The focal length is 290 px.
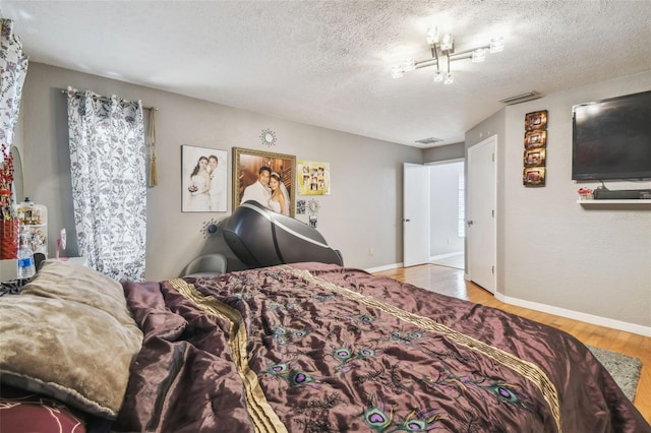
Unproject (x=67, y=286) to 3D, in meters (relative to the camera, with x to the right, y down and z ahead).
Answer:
(-0.91, 0.25, 1.04)

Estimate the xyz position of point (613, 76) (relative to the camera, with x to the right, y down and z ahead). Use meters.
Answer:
(2.75, -1.34, 2.81)

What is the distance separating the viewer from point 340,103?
3.51 metres

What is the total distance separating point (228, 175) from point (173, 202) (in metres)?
0.71

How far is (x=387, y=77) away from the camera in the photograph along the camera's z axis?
2812mm

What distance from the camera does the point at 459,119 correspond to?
4.12 metres

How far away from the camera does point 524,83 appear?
2.96m

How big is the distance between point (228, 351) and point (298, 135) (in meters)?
3.69

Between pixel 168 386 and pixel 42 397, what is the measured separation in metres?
0.26

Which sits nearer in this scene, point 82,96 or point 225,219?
point 82,96

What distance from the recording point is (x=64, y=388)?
0.62m

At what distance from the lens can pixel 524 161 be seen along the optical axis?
3.45 meters

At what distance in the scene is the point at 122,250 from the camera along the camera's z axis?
289 centimetres

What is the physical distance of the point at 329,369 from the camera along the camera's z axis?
0.94 m

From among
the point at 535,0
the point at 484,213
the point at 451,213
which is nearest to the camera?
the point at 535,0

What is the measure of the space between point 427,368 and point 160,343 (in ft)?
2.80

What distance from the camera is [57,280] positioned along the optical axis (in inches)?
41.3

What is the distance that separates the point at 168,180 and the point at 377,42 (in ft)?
8.30

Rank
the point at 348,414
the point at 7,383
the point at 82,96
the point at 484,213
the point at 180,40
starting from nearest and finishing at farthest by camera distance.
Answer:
1. the point at 7,383
2. the point at 348,414
3. the point at 180,40
4. the point at 82,96
5. the point at 484,213

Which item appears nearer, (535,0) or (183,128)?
(535,0)

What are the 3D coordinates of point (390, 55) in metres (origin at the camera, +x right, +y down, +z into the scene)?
(0.53, -1.32, 2.41)

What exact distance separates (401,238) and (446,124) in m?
2.26

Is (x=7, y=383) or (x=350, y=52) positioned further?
(x=350, y=52)
